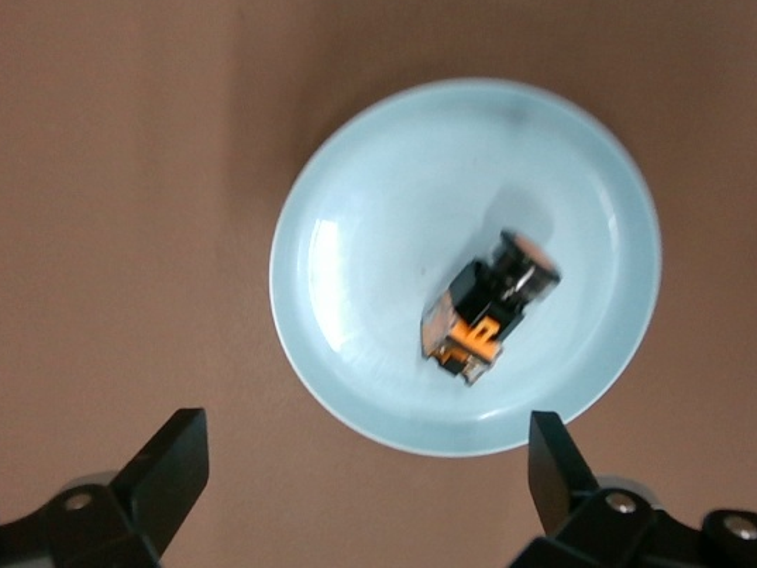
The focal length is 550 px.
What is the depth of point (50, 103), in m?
0.240
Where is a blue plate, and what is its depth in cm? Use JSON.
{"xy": [413, 188], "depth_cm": 25.6}
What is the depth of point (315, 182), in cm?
24.5
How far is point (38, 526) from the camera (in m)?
0.100
